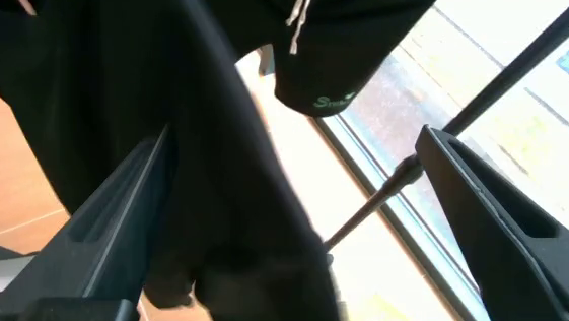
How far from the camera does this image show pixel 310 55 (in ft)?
2.222

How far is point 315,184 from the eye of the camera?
1389mm

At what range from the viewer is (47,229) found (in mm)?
987

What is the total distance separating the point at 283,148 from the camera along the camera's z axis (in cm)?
145.3

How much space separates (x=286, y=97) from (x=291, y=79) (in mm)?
58

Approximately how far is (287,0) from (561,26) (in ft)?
1.428

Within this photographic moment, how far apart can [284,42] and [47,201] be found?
2.976 ft

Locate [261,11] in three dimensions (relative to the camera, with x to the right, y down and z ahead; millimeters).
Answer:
(-45, -297, 653)

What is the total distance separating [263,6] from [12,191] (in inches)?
38.60

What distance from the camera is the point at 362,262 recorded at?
50.29 inches

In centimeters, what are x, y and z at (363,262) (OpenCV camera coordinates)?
(30.8, 39.4, 128.0)

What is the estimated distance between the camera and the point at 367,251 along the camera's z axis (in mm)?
1309

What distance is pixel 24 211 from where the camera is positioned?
99.2 cm

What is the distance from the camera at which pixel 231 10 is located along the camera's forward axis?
663 mm

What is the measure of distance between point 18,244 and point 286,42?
965 mm

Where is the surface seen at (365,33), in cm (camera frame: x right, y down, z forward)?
(15.2, -23.6, 61.1)

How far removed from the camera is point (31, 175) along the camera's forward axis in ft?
3.436
